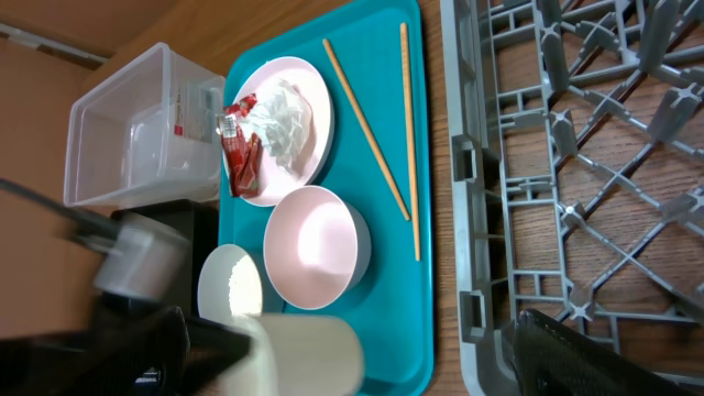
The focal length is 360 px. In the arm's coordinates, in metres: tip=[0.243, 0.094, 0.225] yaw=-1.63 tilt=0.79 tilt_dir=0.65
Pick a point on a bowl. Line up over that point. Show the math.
Bowl: at (316, 235)
Going straight down, the gripper lands at: (482, 282)
Offset right in the image ≈ -0.193 m
Offset up in the image ≈ 0.033 m
Image right, in the arm's axes = (cos(yaw), sin(yaw)) = (cos(-1.63), sin(-1.63)) = (-0.059, -0.998)
Image up, in the arm's axes = (-sin(yaw), cos(yaw)) = (0.998, -0.059)
Move = offset right × image right + offset up × image up = -0.193 × (-0.059, -0.998) + 0.033 × (0.998, -0.059) = (0.044, 0.191) m
New position = tip + move = (0.243, 0.094) + (0.044, 0.191) = (0.287, 0.285) m
Length of the move = √(0.044² + 0.191²) = 0.196 m
Already lined up (within 0.02 m)? 0.196 ≥ 0.02, so no
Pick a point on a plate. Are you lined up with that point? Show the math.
Plate: at (289, 69)
Going straight down, the gripper lands at: (482, 282)
Offset right in the image ≈ -0.231 m
Offset up in the image ≈ 0.234 m
Image right, in the arm's axes = (cos(yaw), sin(yaw)) = (cos(-1.63), sin(-1.63)) = (-0.059, -0.998)
Image up, in the arm's axes = (-sin(yaw), cos(yaw)) = (0.998, -0.059)
Move = offset right × image right + offset up × image up = -0.231 × (-0.059, -0.998) + 0.234 × (0.998, -0.059) = (0.247, 0.217) m
New position = tip + move = (0.243, 0.094) + (0.247, 0.217) = (0.490, 0.311) m
Length of the move = √(0.247² + 0.217²) = 0.329 m
Lined up (within 0.02 m)? 0.329 ≥ 0.02, so no
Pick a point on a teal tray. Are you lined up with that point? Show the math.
Teal tray: at (385, 307)
Going straight down, the gripper lands at: (482, 282)
Offset right in the image ≈ -0.113 m
Offset up in the image ≈ -0.038 m
Image right, in the arm's axes = (cos(yaw), sin(yaw)) = (cos(-1.63), sin(-1.63)) = (-0.059, -0.998)
Image up, in the arm's axes = (-sin(yaw), cos(yaw)) = (0.998, -0.059)
Move = offset right × image right + offset up × image up = -0.113 × (-0.059, -0.998) + (-0.038) × (0.998, -0.059) = (-0.031, 0.115) m
New position = tip + move = (0.243, 0.094) + (-0.031, 0.115) = (0.212, 0.209) m
Length of the move = √((-0.031)² + 0.115²) = 0.119 m
Lined up (within 0.02 m)? 0.119 ≥ 0.02, so no
